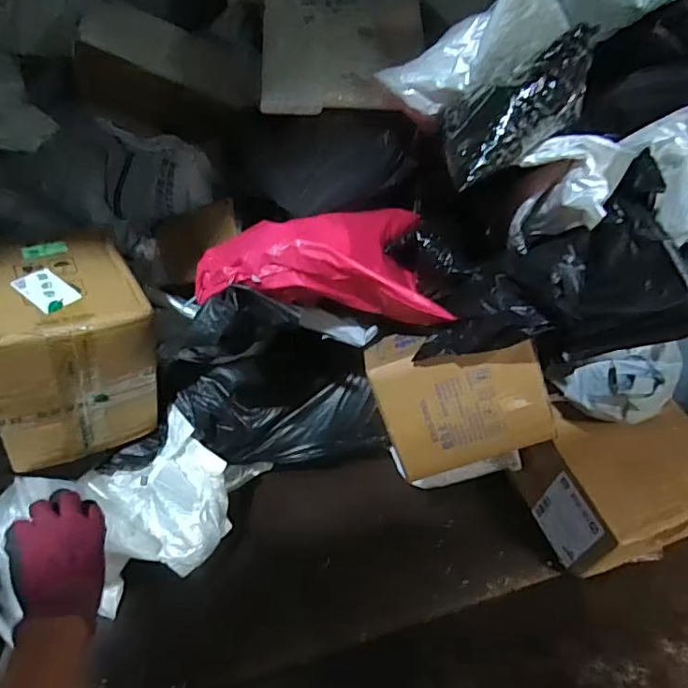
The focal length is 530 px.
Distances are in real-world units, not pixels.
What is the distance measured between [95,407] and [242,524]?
0.25 meters

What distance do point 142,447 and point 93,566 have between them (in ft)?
0.61

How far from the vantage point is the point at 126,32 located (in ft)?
2.31

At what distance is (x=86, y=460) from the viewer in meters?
0.62

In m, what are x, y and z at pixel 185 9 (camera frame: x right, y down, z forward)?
(-0.257, -0.539, 0.854)

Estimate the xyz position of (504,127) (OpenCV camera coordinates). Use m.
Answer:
(0.119, -0.161, 0.403)

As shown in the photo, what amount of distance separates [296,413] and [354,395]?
0.08 meters

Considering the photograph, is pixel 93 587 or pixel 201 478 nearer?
pixel 93 587

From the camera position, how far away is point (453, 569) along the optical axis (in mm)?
662

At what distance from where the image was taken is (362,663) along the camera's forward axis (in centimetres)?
56.3

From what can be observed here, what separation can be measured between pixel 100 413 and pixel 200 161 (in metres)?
0.31

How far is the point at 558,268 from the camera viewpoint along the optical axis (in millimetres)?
428

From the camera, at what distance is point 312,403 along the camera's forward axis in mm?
685

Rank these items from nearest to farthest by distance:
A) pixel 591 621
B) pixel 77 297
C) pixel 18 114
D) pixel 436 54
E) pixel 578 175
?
pixel 578 175
pixel 436 54
pixel 77 297
pixel 591 621
pixel 18 114

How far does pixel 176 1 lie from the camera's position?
837mm

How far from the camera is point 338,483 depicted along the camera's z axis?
29.80 inches

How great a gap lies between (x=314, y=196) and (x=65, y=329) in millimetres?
279

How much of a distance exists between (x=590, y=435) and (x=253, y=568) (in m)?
0.43

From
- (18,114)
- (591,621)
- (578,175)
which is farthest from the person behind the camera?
(18,114)

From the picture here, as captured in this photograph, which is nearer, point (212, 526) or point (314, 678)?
point (314, 678)

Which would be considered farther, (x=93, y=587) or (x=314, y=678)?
(x=314, y=678)

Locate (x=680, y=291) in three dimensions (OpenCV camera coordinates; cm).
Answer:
(26.4, -4.1, 42.9)

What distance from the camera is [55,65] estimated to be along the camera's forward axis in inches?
27.89
